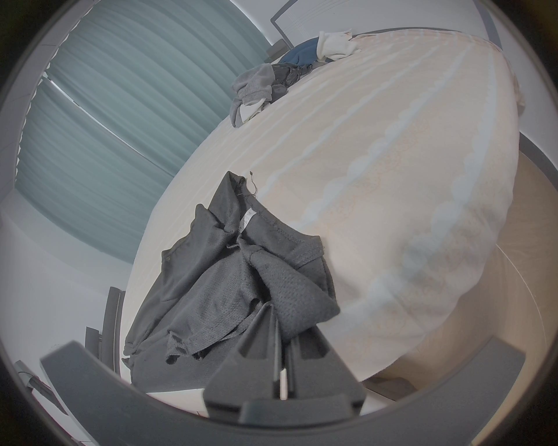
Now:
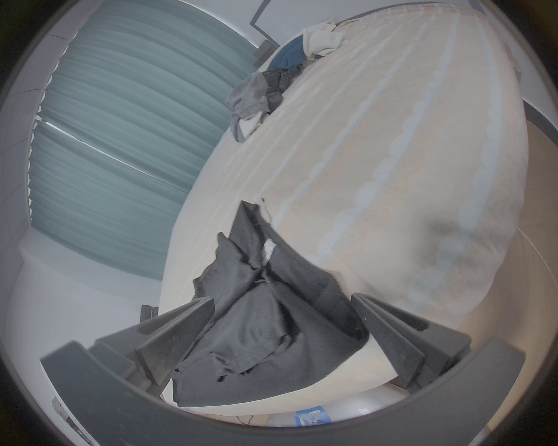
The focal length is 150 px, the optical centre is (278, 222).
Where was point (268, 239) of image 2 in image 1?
[250, 209]
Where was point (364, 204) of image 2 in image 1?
[355, 173]
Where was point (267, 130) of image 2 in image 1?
[267, 116]
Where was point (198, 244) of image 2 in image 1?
[175, 220]
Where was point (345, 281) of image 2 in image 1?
[329, 245]
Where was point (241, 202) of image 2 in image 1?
[228, 173]
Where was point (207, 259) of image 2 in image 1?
[181, 233]
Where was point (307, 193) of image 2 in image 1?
[298, 166]
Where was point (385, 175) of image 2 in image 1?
[378, 150]
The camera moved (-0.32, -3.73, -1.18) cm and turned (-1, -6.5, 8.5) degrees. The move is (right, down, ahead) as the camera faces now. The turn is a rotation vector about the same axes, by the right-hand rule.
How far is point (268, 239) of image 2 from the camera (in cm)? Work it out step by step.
In image 1: (250, 209)
Lens distortion: small
Corrected for the turn = (250, 209) rotated by (1, 6.5, -8.5) degrees = (265, 210)
Disparity in y = 210 − 239 = -29 px
Pixels from centre = 210 − 222 = -12 px
Depth = (focal length × move down − pixels from centre × move ahead) ÷ disparity = (150 × (-3.73) − (-12) × (-1.18)) ÷ (-29) = (-559.5 − 14.16) ÷ (-29) = -573.66 ÷ (-29) = 19.8 cm
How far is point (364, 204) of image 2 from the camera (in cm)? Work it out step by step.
In image 1: (355, 173)
Lens distortion: too large to triangulate
Depth by eye ≈ 11.7 cm
